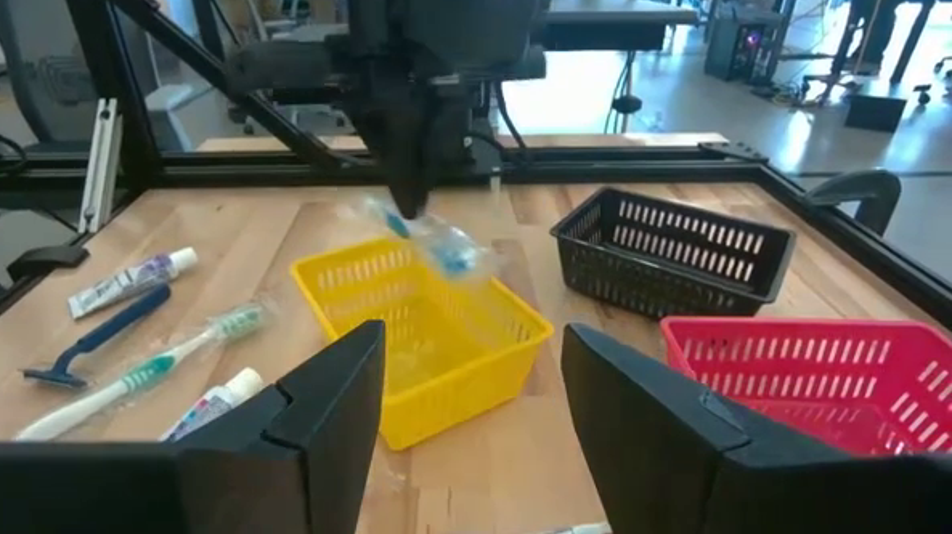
If this image were split down the middle into two tiles, which tile would lack the tube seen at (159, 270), left or right?
right
To keep a napkin apart from the tube, which side of the photo, right or left, should it be placed on?
right
